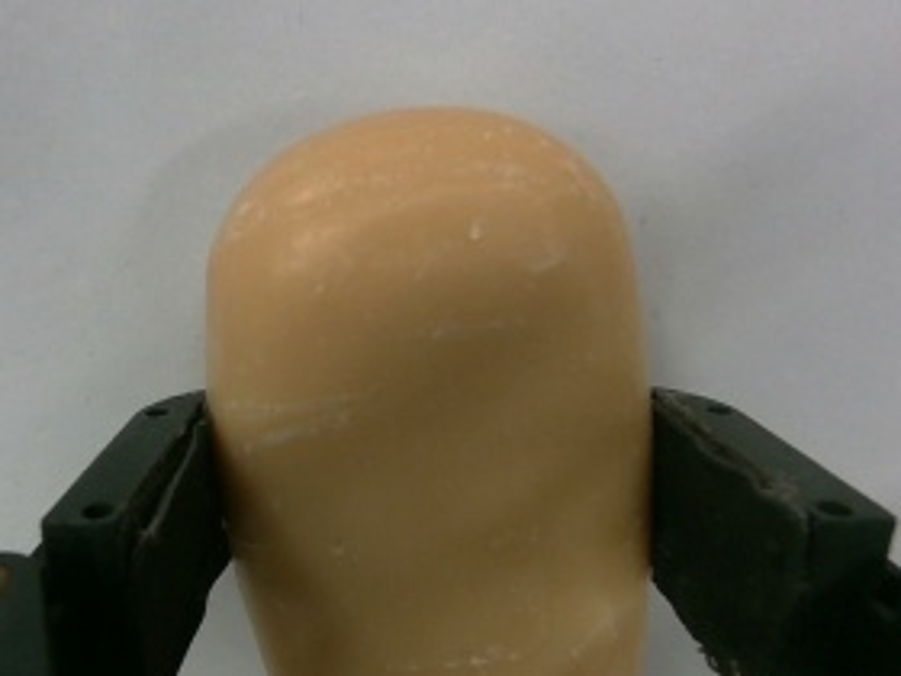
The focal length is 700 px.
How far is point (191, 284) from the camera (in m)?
0.10
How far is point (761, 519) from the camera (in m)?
0.07
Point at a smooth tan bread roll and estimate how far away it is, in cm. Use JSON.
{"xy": [426, 378], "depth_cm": 7.7}
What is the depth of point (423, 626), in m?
0.08
